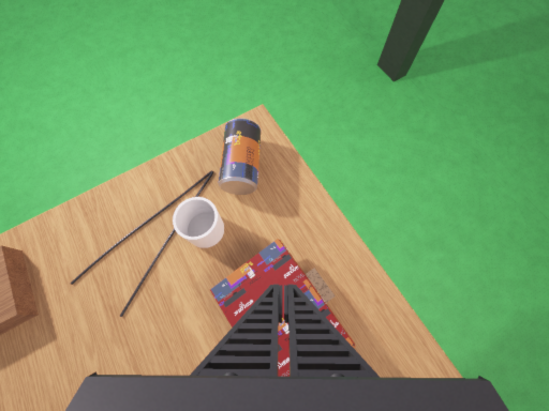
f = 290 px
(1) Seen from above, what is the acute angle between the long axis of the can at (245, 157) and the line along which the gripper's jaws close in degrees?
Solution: 88
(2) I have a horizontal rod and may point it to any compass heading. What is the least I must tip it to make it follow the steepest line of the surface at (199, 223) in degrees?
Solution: 0
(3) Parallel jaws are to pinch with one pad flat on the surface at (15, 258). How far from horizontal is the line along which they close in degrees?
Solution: 0
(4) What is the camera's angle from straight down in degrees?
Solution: 21
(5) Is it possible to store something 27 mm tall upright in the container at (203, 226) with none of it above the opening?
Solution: yes
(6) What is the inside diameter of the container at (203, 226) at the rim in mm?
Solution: 60
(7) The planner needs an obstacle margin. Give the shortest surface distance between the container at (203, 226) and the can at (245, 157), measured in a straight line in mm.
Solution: 37
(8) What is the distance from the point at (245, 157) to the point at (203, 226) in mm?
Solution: 136
